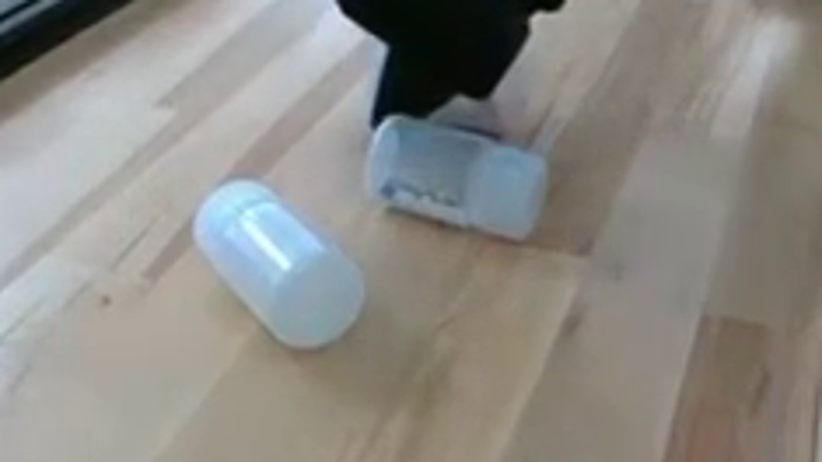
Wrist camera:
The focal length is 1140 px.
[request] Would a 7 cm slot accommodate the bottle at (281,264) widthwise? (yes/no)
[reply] yes
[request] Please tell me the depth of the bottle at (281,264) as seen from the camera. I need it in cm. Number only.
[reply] 35.7
